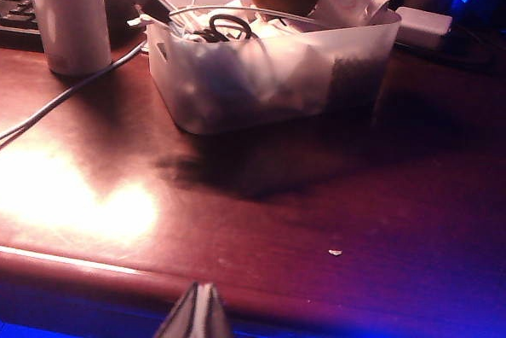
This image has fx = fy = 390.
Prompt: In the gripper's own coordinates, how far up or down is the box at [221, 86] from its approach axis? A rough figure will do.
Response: 4 cm down

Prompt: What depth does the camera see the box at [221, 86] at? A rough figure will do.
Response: 31 cm

